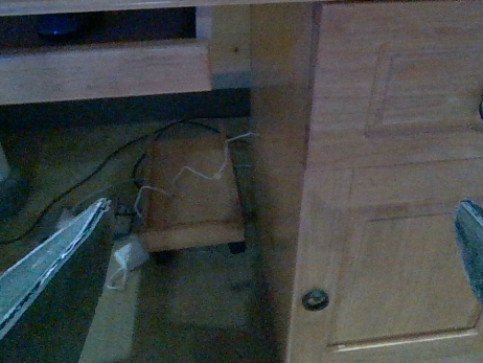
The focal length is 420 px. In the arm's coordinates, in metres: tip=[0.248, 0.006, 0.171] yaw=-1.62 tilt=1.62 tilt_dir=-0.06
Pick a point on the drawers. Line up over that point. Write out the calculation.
Drawers: pixel (413, 86)
Where the gripper would land: (278, 239)
Offset right in the picture ≈ 0.163 m
Offset up in the picture ≈ 0.321 m
Picture right, in the arm's axes = (cos(yaw), sin(yaw)) = (cos(-1.62), sin(-1.62)) = (-0.049, -0.999)
Picture up, in the arm's axes = (-sin(yaw), cos(yaw)) = (0.999, -0.049)
Move = offset right × picture right + offset up × picture up = 0.163 × (-0.049, -0.999) + 0.321 × (0.999, -0.049) = (0.313, -0.179) m
New position = tip + move = (0.248, 0.006) + (0.313, -0.179) = (0.561, -0.173) m
Distance to move = √(0.313² + (-0.179)²) = 0.361 m
Lined up before moving (within 0.02 m)? 0.361 ≥ 0.02, so no
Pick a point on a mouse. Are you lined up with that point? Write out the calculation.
Mouse: pixel (64, 28)
Where the gripper would land: (278, 239)
Offset right in the picture ≈ -0.173 m
Offset up in the picture ≈ 0.294 m
Picture right, in the arm's axes = (cos(yaw), sin(yaw)) = (cos(-1.62), sin(-1.62)) = (-0.049, -0.999)
Picture up, in the arm's axes = (-sin(yaw), cos(yaw)) = (0.999, -0.049)
Move = offset right × picture right + offset up × picture up = -0.173 × (-0.049, -0.999) + 0.294 × (0.999, -0.049) = (0.302, 0.158) m
New position = tip + move = (0.248, 0.006) + (0.302, 0.158) = (0.550, 0.164) m
Distance to move = √(0.302² + 0.158²) = 0.341 m
Lined up (within 0.02 m)? 0.341 ≥ 0.02, so no
